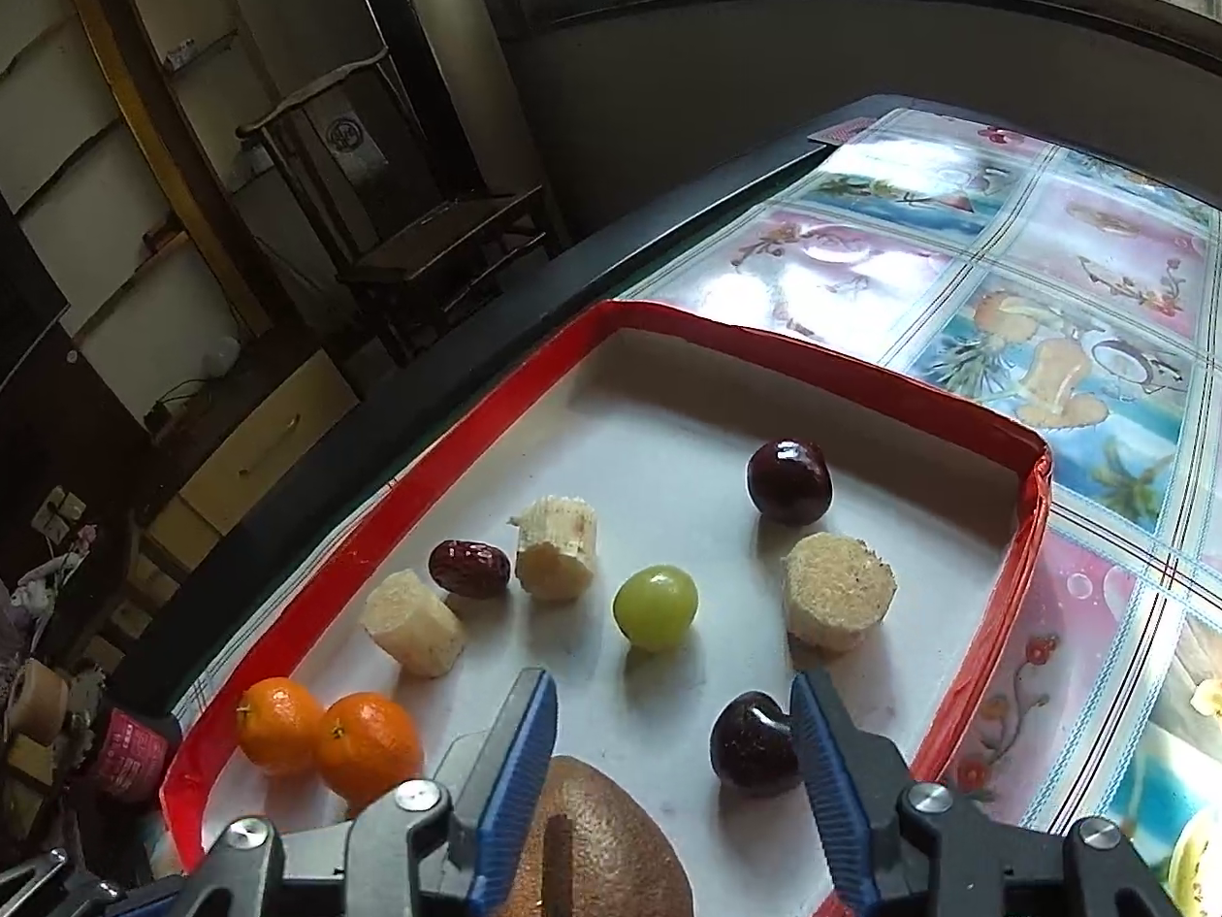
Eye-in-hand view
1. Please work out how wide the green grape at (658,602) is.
Best guess: 2.3 centimetres.
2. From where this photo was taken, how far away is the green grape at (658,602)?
I'd estimate 17.1 centimetres.
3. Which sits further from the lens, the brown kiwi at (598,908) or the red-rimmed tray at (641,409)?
That's the red-rimmed tray.
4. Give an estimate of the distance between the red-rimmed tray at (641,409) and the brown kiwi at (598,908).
Looks like 19.3 centimetres.
